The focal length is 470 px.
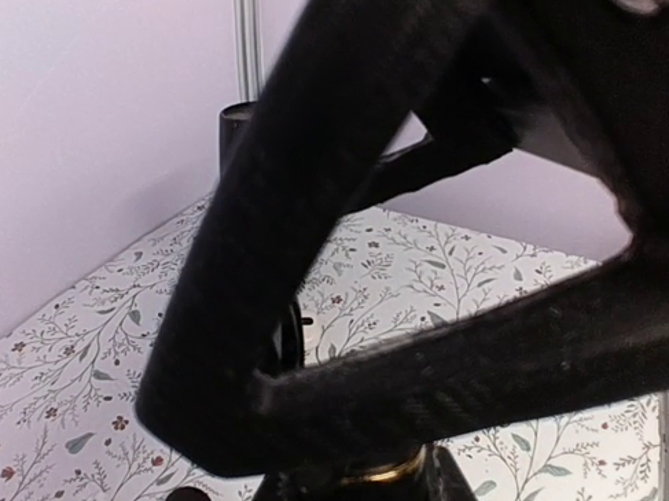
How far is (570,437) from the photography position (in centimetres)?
36.6

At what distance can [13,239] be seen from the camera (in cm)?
47.3

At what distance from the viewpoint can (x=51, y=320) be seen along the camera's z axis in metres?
0.509

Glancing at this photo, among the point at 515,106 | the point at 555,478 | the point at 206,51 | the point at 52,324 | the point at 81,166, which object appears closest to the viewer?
the point at 515,106

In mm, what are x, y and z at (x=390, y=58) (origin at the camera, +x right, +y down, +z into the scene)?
(4, -13, 30)

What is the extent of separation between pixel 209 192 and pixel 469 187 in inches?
16.95

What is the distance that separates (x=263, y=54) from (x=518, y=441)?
693 mm

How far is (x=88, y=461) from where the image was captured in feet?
1.158

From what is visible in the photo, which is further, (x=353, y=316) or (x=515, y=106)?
(x=353, y=316)

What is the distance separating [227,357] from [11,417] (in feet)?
1.621

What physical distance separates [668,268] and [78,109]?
2.025ft

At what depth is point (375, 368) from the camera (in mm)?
45

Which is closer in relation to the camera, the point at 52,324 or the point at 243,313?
the point at 243,313

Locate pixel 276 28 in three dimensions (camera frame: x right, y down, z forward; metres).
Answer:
(-0.099, -0.367, 0.713)

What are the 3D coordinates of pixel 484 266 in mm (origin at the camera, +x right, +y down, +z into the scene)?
(196, 23, 594)

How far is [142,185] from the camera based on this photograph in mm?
644

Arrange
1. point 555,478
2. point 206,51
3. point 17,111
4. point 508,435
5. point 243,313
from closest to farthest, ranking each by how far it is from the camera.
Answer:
1. point 243,313
2. point 555,478
3. point 508,435
4. point 17,111
5. point 206,51

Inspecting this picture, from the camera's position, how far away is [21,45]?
412 mm

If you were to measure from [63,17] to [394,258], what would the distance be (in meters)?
0.521

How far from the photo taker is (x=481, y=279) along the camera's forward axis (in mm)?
570

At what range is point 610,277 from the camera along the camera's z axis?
0.041 metres

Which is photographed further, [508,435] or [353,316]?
[353,316]

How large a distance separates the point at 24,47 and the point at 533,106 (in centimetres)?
54.4
